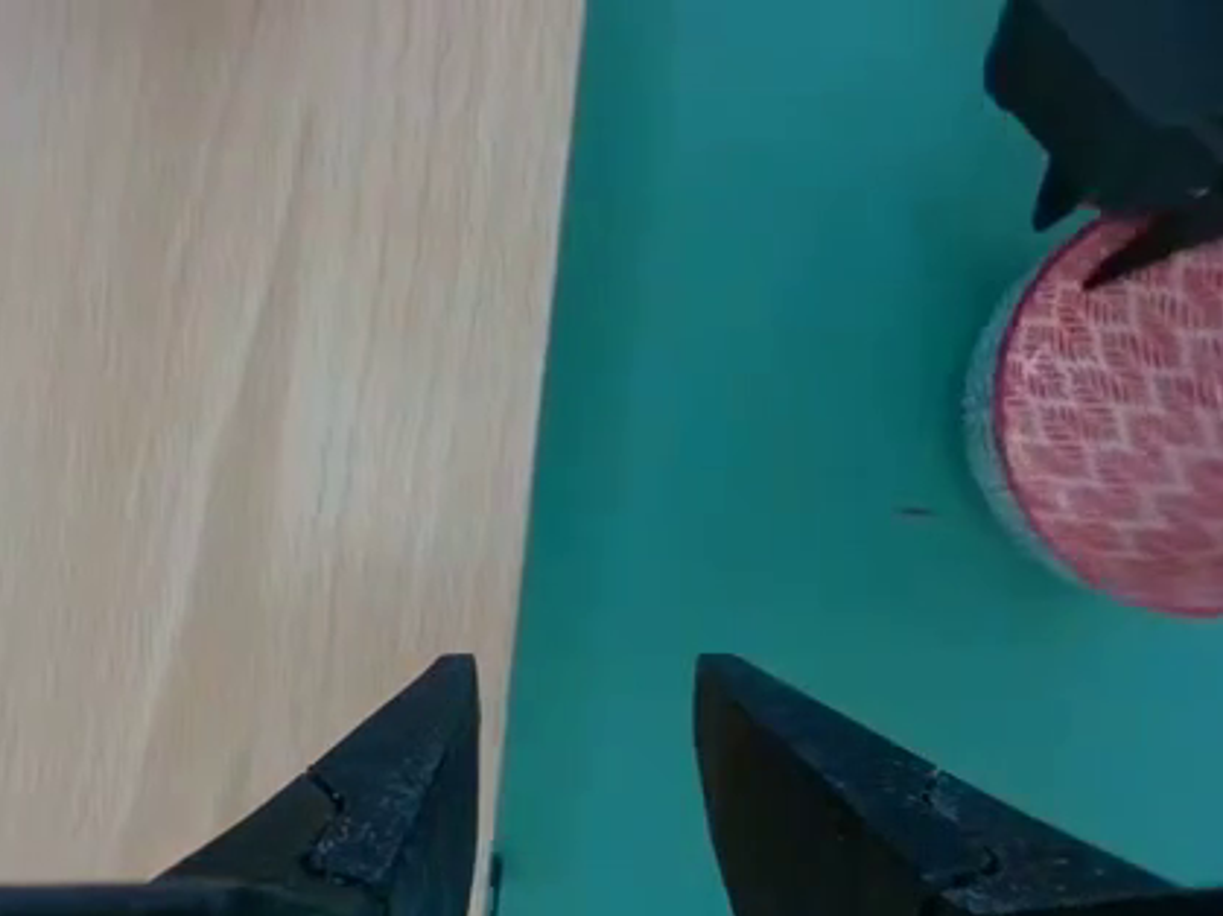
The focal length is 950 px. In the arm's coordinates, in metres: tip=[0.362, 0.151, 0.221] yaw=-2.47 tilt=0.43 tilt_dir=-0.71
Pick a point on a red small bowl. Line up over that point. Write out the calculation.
Red small bowl: pixel (1198, 398)
Going straight down, the gripper lands at: (588, 638)
Gap right in the picture ≈ 0.178 m
Gap up in the picture ≈ 0.071 m
Picture right, in the arm's axes = (cos(yaw), sin(yaw)) = (cos(-2.47), sin(-2.47)) = (-0.783, -0.622)
Picture up, in the arm's axes = (-sin(yaw), cos(yaw)) = (0.622, -0.783)
Move = gap right × picture right + gap up × picture up = 0.178 × (-0.783, -0.622) + 0.071 × (0.622, -0.783) = (-0.095, -0.166) m
Target = tip + move = (0.362, 0.151) + (-0.095, -0.166) = (0.267, -0.015) m
Distance to move = √((-0.095)² + (-0.166)²) = 0.191 m
Already lined up (within 0.02 m)? 0.191 ≥ 0.02, so no
